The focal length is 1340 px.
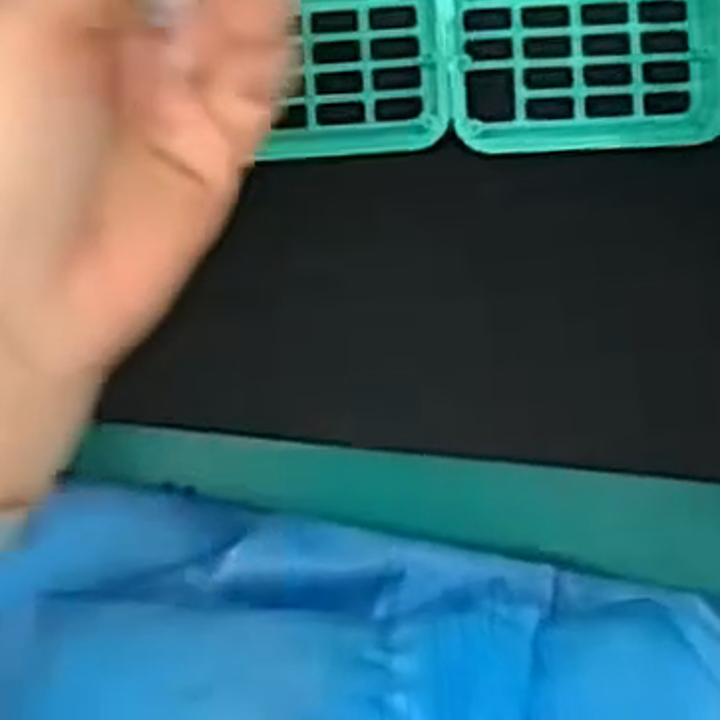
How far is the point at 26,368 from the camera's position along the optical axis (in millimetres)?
277

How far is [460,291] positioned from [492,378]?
0.03 m

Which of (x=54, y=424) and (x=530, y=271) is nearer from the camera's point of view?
(x=54, y=424)

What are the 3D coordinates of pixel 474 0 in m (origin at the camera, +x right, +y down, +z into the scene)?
(0.031, -0.098, 0.358)

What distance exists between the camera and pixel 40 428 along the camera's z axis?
287 mm

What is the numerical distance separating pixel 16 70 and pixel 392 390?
0.713 feet

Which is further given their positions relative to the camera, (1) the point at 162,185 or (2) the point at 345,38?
(2) the point at 345,38

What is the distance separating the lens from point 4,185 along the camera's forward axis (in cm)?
26.6

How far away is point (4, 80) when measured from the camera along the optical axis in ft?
0.86

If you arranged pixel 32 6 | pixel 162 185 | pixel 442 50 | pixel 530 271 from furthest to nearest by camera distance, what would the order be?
pixel 530 271
pixel 442 50
pixel 162 185
pixel 32 6

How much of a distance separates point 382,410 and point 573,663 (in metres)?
0.18

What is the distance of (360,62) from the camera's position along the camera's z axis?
14.26 inches

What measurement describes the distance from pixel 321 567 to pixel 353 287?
3.82 inches

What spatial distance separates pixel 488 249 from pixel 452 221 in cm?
1.5

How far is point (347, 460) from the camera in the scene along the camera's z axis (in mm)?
453

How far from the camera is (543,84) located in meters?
0.36

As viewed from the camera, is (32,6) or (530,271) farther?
(530,271)

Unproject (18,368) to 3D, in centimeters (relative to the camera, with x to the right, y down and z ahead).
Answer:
(-7.0, 0.2, 27.5)

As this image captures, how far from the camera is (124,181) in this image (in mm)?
291

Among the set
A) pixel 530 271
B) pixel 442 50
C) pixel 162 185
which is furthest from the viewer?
pixel 530 271

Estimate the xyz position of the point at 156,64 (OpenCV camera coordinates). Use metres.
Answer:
(-0.046, -0.067, 0.297)

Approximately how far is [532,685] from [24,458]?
11.3 centimetres

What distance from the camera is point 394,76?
0.36 meters
